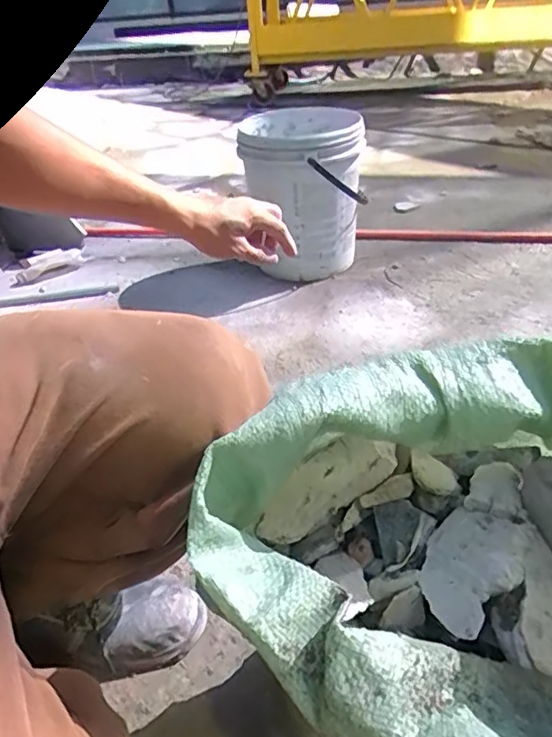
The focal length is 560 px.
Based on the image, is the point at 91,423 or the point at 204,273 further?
the point at 204,273

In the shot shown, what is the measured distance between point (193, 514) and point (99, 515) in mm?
128

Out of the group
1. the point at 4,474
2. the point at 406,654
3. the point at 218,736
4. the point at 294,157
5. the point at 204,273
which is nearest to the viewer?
the point at 406,654

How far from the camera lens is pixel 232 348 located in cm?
40.8

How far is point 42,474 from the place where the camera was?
380 millimetres

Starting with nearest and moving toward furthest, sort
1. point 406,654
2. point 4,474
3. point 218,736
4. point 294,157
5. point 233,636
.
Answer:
1. point 406,654
2. point 4,474
3. point 218,736
4. point 233,636
5. point 294,157

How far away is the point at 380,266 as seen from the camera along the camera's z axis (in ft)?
4.81

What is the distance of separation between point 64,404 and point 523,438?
30.9 centimetres

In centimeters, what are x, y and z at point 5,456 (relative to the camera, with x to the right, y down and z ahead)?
(-17.7, 5.7, 36.6)

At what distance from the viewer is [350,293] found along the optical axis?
53.00 inches

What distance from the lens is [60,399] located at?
0.38m

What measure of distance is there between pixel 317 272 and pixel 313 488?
3.390ft

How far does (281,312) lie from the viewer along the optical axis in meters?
1.28

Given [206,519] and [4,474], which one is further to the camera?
[4,474]

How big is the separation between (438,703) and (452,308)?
3.568ft

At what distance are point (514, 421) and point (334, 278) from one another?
43.93 inches

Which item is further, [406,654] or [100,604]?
[100,604]

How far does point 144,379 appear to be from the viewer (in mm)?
371

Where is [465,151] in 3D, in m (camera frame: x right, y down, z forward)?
(0.798, -0.914, 2.362)

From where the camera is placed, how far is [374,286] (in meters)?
1.37

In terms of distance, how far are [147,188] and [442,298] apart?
0.89m

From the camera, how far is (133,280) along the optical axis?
152.9cm

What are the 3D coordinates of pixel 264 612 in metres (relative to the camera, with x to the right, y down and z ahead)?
(-0.006, 0.123, 0.283)
